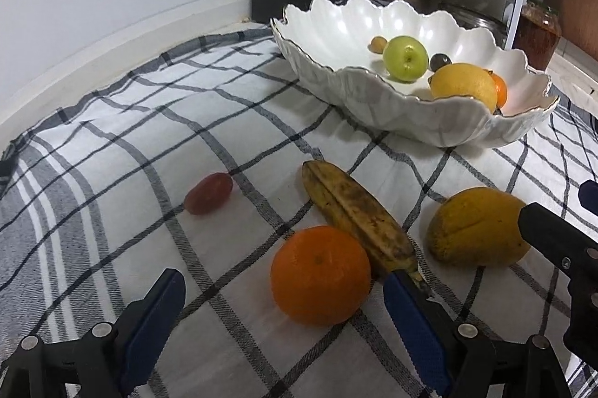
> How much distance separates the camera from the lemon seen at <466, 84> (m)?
about 0.182 m
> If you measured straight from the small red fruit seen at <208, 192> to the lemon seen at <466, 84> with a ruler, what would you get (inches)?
about 8.3 in
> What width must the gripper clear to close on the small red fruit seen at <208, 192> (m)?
about 0.021 m
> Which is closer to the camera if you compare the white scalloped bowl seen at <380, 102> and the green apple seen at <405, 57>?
the white scalloped bowl
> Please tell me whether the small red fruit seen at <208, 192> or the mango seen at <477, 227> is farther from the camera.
the small red fruit
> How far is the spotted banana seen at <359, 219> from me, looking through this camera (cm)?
about 13.9 cm
